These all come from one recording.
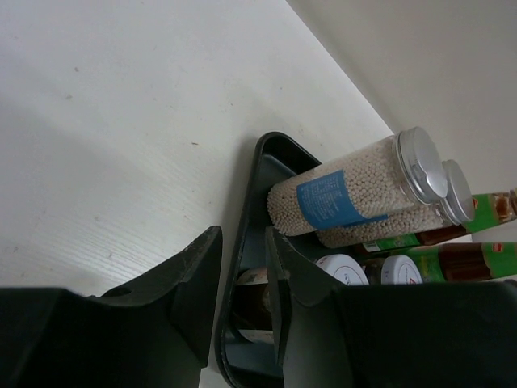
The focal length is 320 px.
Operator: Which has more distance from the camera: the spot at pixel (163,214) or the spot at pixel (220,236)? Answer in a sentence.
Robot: Checking the spot at pixel (220,236) against the spot at pixel (163,214), the farther from the camera turns out to be the spot at pixel (163,214).
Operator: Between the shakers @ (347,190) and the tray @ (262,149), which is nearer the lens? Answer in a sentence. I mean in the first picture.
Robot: The tray @ (262,149) and the shakers @ (347,190) differ in depth, and the closer of them is the shakers.
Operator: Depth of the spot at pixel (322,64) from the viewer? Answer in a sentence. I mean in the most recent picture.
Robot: The range from the camera to the spot at pixel (322,64) is 49.6 centimeters.
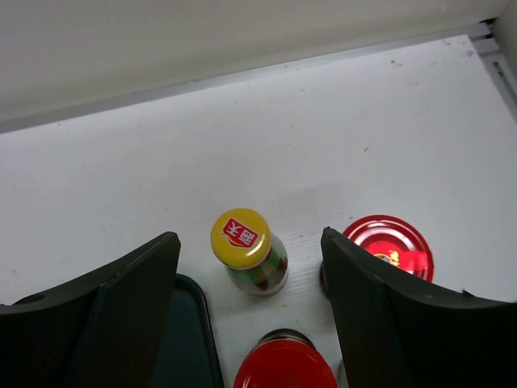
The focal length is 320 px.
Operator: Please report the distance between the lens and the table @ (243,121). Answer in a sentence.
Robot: The camera is separated from the table @ (243,121) by 41.7 centimeters.
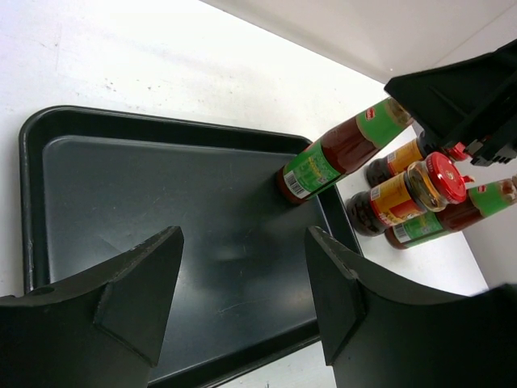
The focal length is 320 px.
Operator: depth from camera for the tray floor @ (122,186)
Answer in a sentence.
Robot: The tray floor @ (122,186) has a depth from the camera of 28.1 centimeters.
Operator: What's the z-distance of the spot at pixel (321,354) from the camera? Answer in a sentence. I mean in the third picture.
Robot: Judging by eye, the spot at pixel (321,354) is 32.5 centimeters from the camera.
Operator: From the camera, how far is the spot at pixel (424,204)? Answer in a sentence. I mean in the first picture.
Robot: The distance between the lens and the spot at pixel (424,204) is 23.3 centimeters.
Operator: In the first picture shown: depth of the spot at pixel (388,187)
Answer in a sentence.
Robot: In camera coordinates, the spot at pixel (388,187) has a depth of 23.2 centimeters.
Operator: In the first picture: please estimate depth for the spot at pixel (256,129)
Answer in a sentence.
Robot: Along the camera's viewing axis, the spot at pixel (256,129) is 34.4 centimeters out.
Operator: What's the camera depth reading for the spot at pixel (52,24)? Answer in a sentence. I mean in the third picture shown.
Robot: Seen from the camera, the spot at pixel (52,24) lies at a depth of 31.1 centimeters.
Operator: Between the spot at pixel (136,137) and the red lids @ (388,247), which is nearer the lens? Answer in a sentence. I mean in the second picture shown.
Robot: Depth-wise, of the red lids @ (388,247) and the spot at pixel (136,137), the nearer is the red lids @ (388,247).
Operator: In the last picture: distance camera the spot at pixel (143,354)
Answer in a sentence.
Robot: Judging by eye, the spot at pixel (143,354) is 9.9 centimeters from the camera.
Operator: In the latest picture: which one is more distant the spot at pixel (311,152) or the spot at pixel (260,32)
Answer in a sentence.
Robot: Between the spot at pixel (311,152) and the spot at pixel (260,32), the one lying at greater depth is the spot at pixel (260,32).
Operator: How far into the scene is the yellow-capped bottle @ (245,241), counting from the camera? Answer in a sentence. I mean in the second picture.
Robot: The yellow-capped bottle @ (245,241) has a depth from the camera of 17.2 centimeters.
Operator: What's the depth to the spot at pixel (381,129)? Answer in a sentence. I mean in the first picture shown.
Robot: The camera's distance to the spot at pixel (381,129) comes out to 59.0 centimeters.
